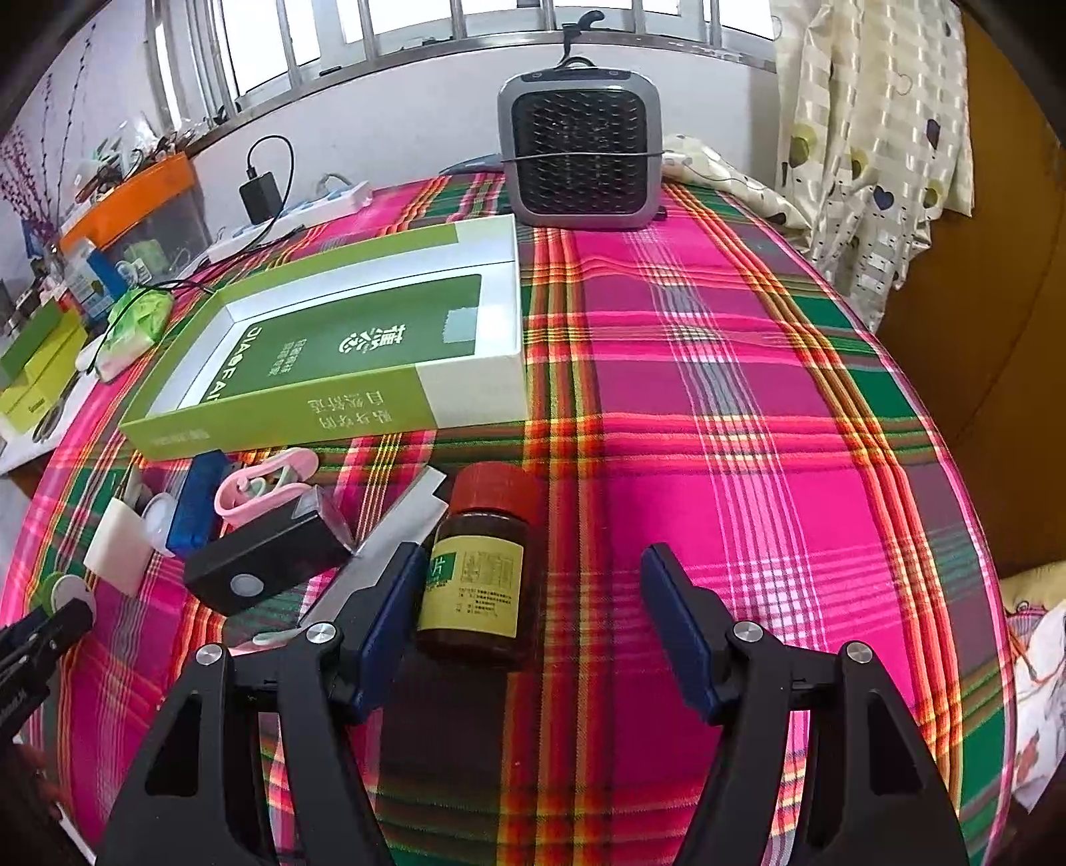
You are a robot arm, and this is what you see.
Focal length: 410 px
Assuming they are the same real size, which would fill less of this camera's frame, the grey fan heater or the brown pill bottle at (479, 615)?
the grey fan heater
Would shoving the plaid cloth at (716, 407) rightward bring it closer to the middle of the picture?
no
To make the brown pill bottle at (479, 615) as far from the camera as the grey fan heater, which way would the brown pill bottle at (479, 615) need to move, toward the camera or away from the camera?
away from the camera
